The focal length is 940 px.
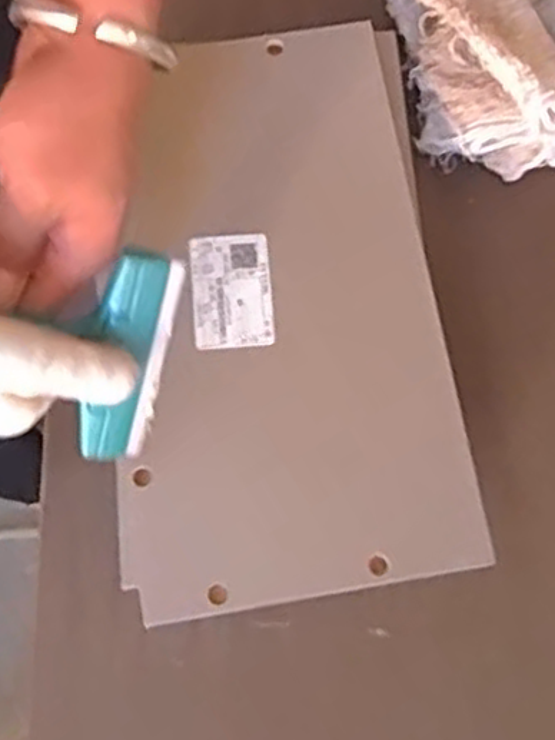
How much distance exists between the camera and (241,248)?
48.6 centimetres

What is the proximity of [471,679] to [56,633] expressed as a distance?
218mm

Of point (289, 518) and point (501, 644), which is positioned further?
point (501, 644)

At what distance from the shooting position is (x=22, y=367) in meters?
0.36

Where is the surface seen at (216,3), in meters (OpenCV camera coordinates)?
(-0.035, -0.213, 0.544)

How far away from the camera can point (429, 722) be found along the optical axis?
493 millimetres

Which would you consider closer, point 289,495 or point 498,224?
point 289,495

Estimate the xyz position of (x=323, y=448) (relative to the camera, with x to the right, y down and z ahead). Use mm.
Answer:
(23, 39, 470)

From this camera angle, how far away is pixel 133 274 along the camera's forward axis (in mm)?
380

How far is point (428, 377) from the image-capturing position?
1.561 ft

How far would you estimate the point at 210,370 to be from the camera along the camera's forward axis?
47.6 cm

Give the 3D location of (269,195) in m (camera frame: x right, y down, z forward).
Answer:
(-0.004, -0.093, 0.497)

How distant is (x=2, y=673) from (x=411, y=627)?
749mm

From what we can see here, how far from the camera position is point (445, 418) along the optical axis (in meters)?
0.47

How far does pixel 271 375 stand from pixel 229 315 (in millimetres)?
37

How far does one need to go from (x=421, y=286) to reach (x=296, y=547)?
0.15 m

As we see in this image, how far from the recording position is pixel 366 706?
0.49 meters

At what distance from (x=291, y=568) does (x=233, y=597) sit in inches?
1.19

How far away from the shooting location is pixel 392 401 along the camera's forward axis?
47.4cm

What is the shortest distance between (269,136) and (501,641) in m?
0.30

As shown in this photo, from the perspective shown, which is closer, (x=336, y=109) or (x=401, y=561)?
(x=401, y=561)
